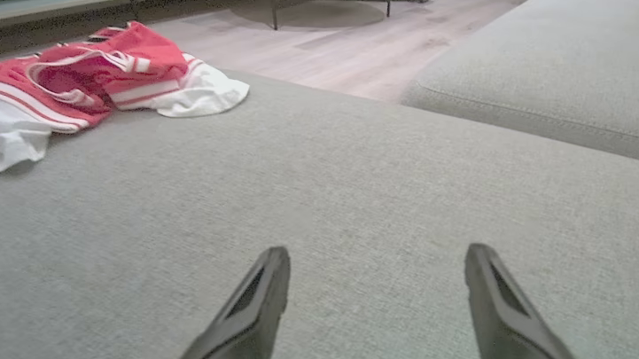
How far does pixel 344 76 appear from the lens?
1694mm

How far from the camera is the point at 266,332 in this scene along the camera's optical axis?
0.089 metres

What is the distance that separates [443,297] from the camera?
0.196m

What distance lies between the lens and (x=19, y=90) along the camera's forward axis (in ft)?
1.242

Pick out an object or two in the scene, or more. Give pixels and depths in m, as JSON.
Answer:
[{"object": "garment", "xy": [85, 89], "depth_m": 0.408}]

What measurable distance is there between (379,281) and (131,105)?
303 millimetres

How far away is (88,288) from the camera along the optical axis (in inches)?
8.77

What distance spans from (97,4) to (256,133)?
236.5 centimetres

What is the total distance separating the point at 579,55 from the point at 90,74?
24.02 inches

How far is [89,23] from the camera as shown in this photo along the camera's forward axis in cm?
235.5

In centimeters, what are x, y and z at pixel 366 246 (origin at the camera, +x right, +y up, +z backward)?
(2.5, -3.6, -23.1)

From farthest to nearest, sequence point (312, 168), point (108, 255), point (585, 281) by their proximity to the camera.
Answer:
point (312, 168)
point (108, 255)
point (585, 281)

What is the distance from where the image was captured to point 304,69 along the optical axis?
1.772 m

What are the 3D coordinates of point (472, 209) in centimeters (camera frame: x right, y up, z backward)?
(9.3, -1.8, -25.6)

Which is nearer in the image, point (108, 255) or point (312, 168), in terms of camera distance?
point (108, 255)

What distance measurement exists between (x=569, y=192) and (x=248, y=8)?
9.022 ft

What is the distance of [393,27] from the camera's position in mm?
2395

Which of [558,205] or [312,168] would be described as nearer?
[558,205]
